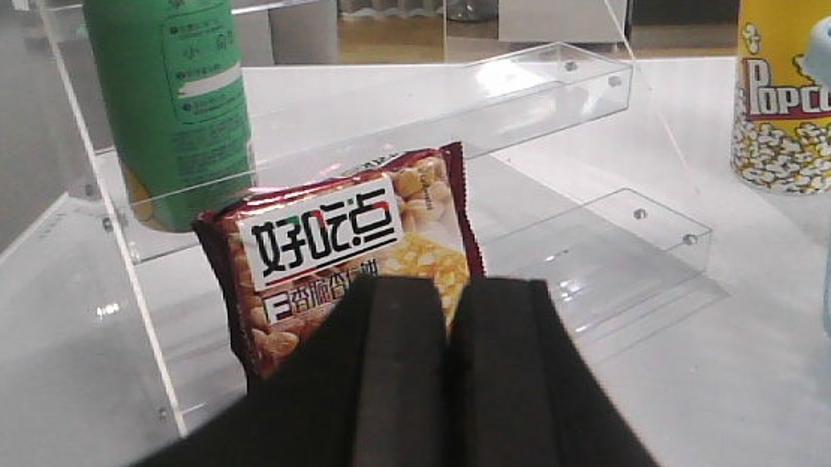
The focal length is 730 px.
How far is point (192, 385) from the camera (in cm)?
41.4
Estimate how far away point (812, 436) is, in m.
0.368
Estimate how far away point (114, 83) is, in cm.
33.9
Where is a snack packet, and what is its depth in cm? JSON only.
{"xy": [286, 249], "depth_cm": 34.2}
